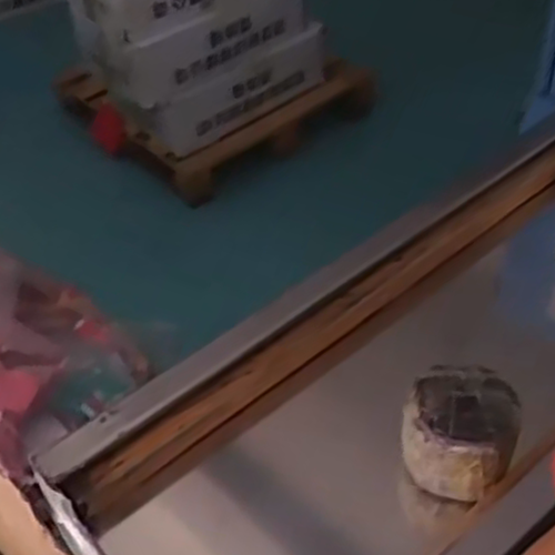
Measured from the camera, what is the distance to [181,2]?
2345mm

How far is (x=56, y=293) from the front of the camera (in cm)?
195.6

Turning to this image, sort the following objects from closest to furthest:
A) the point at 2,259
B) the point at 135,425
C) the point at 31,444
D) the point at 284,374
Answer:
the point at 135,425
the point at 284,374
the point at 31,444
the point at 2,259

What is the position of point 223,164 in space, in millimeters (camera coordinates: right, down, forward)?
(-191, -401, 2934)

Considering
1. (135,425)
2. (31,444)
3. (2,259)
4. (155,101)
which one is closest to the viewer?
(135,425)

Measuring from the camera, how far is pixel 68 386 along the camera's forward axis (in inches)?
65.72

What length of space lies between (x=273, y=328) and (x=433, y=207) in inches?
10.04

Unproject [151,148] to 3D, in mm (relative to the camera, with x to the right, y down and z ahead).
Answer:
(-402, -413, 2650)

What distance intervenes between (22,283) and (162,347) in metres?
0.401

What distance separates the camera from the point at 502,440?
1.938 feet

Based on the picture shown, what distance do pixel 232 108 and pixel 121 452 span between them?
2242mm

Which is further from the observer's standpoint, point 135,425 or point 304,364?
point 304,364

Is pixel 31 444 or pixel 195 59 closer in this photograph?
pixel 31 444

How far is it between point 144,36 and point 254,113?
608 mm

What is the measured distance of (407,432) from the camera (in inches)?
24.84

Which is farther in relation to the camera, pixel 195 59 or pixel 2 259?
pixel 195 59

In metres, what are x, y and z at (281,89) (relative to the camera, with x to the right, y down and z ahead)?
(0.015, -0.661, 2.896)

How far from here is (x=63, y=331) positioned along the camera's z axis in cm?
191.1

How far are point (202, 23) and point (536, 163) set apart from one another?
1.743 metres

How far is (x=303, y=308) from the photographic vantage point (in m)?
0.741

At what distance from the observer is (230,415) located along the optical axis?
703 mm

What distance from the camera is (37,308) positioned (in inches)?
75.29

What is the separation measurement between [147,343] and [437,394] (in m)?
1.546
